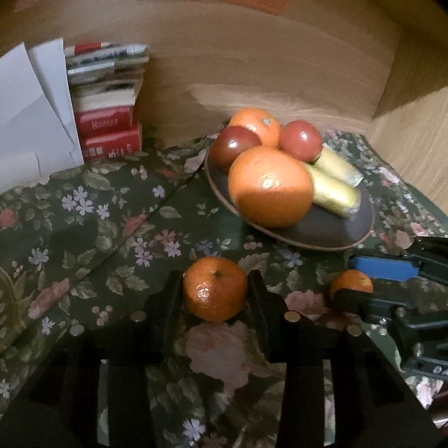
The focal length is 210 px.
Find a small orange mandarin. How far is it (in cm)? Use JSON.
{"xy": [215, 288], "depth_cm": 10.0}
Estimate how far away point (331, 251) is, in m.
0.171
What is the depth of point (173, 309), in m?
0.086
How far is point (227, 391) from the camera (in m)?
0.091
